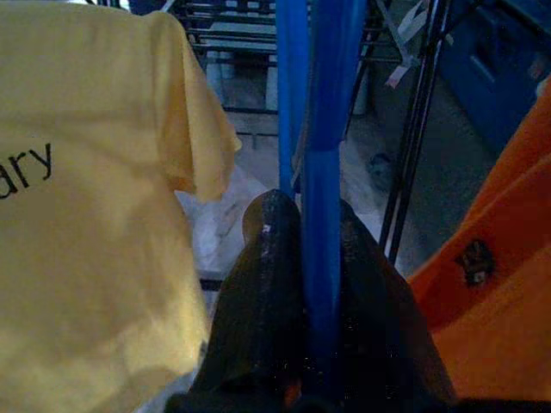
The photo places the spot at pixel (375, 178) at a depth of one hundred seventeen centimetres.
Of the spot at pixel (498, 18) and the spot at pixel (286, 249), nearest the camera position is the spot at pixel (286, 249).
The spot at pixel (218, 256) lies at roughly ninety-three centimetres from the camera.
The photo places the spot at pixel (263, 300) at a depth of six centimetres.
